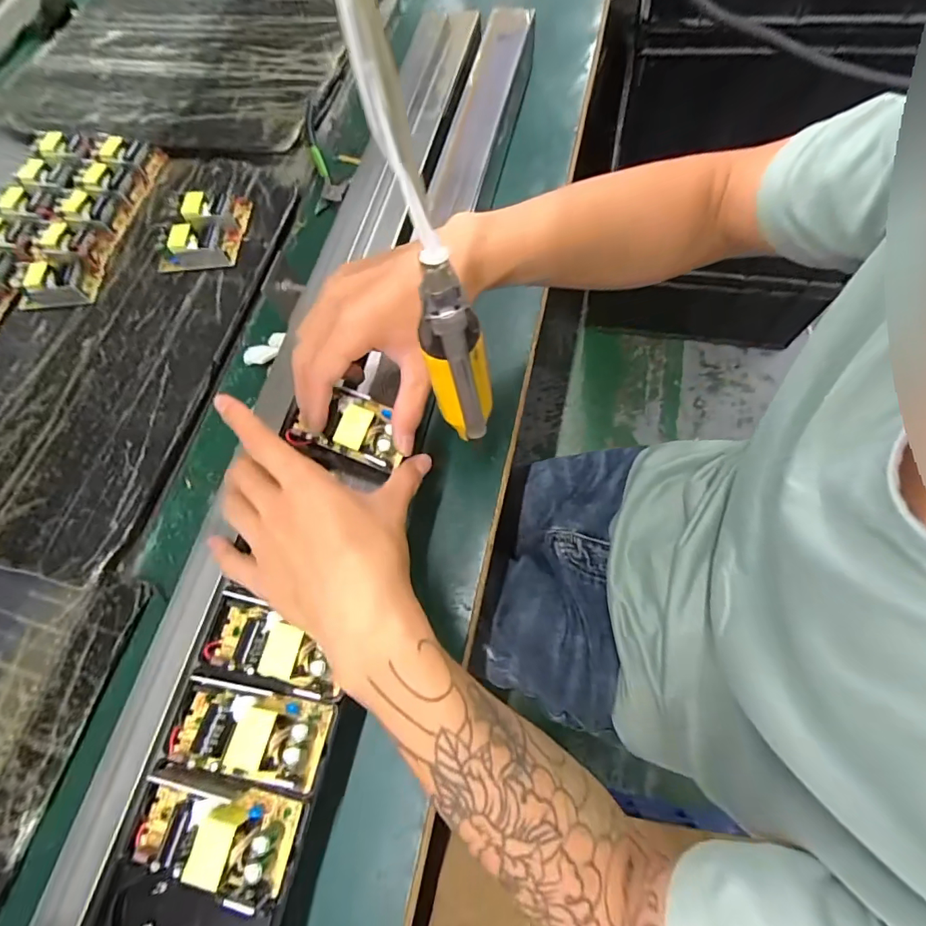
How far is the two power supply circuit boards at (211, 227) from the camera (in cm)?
49.2
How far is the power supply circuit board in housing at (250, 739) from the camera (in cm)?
26.5
